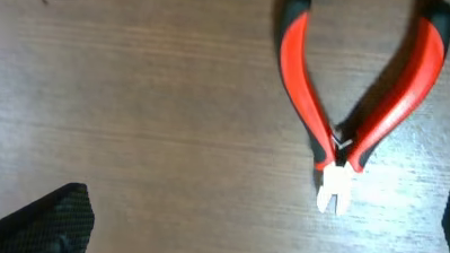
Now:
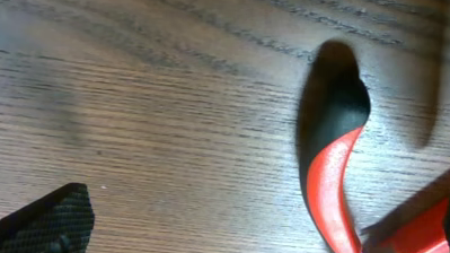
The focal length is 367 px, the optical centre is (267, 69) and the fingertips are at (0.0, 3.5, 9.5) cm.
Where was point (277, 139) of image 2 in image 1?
[261, 45]
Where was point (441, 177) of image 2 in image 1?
[382, 73]
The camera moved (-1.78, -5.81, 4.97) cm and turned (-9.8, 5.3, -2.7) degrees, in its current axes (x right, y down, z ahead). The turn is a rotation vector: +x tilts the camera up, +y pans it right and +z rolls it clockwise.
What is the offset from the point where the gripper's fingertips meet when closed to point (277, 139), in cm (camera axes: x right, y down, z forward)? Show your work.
Same point in image 1: (261, 45)
Lens distortion: small
Corrected for the turn = (261, 45) rotated by (9.8, -5.3, 2.7) degrees = (229, -21)
Disparity in y = -21 - 139 = -160 px
Pixels from centre = -21 - 69 = -90 px
Depth = (focal length * move down - pixels from centre * move ahead) / disparity = (367 * (-5.81) - (-90) * 4.97) / (-160) = (-2132.27 - (-447.3)) / (-160) = -1684.97 / (-160) = 10.5 cm
Right of the camera = (x - centre x) * depth / focal length = (277 - 267) * 10.5 / 367 = 0.3 cm
Down from the camera = (y - centre y) * depth / focal length = (139 - 69) * 10.5 / 367 = 2.0 cm
Offset = (right, down, depth) - fingertips = (0.3, 2.0, 10.5) - (0.0, 3.5, 9.5) = (0.3, -1.5, 1.0) cm
Would closing now pinch that exact spot? no
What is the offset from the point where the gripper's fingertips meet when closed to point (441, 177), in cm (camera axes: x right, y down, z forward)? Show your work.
Same point in image 1: (382, 73)
Lens distortion: small
Corrected for the turn = (382, 73) rotated by (9.8, -5.3, 2.7) degrees = (348, 15)
Disparity in y = 15 - 177 = -162 px
Pixels from centre = 15 - 69 = -54 px
Depth = (focal length * move down - pixels from centre * move ahead) / disparity = (367 * (-5.81) - (-54) * 4.97) / (-162) = (-2132.27 - (-268.38)) / (-162) = -1863.89 / (-162) = 11.5 cm
Right of the camera = (x - centre x) * depth / focal length = (441 - 267) * 11.5 / 367 = 5.5 cm
Down from the camera = (y - centre y) * depth / focal length = (177 - 69) * 11.5 / 367 = 3.4 cm
Offset = (right, down, depth) - fingertips = (5.5, 3.4, 11.5) - (0.0, 3.5, 9.5) = (5.5, -0.1, 2.0) cm
Would closing now pinch that exact spot? no
